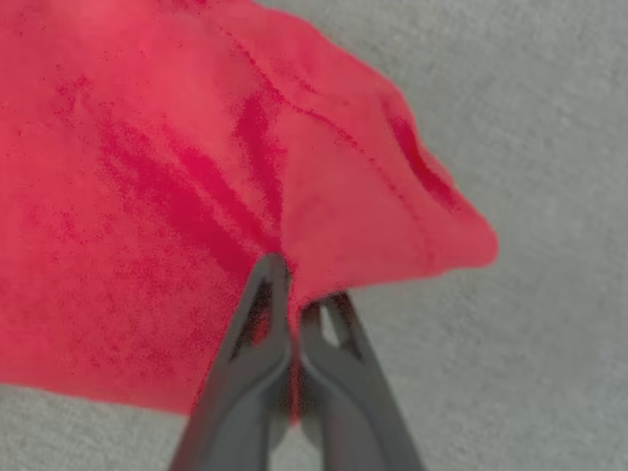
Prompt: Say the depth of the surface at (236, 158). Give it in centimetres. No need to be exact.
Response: ~16 cm.

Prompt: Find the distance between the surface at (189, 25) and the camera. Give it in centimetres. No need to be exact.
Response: ~16 cm.

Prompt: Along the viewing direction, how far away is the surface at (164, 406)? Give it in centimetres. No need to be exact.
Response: ~18 cm.

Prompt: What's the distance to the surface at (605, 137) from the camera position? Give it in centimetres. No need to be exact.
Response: ~20 cm.

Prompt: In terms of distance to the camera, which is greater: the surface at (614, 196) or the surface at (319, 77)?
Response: The surface at (614, 196).

